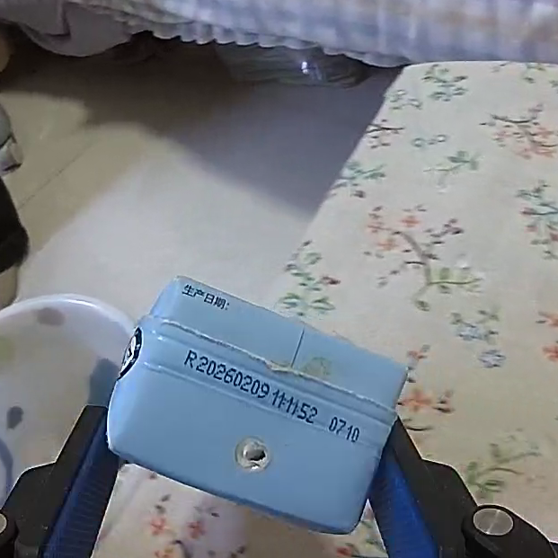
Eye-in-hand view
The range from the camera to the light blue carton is 10.0cm.
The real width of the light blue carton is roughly 3.6cm.
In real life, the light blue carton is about 5.2cm long.
